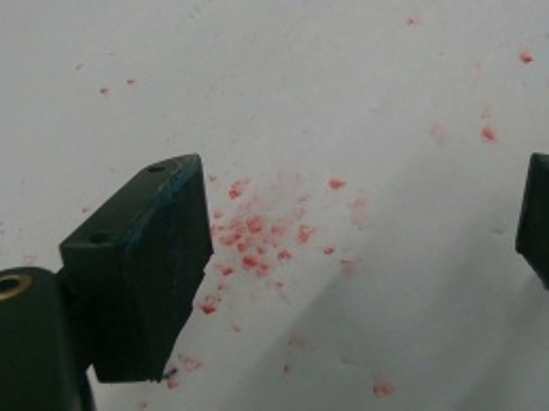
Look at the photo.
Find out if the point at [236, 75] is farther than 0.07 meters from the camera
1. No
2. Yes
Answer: 2. Yes
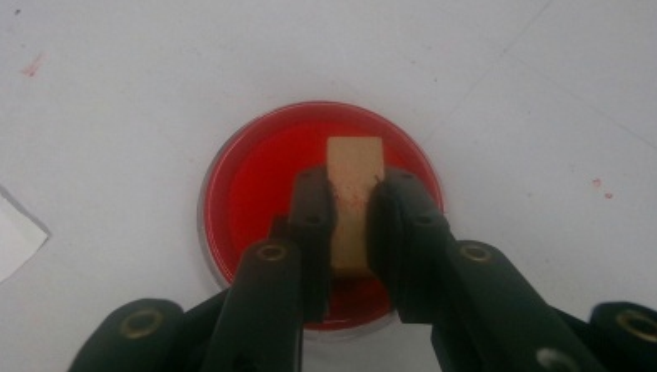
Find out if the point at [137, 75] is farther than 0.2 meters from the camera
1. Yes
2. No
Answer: 2. No
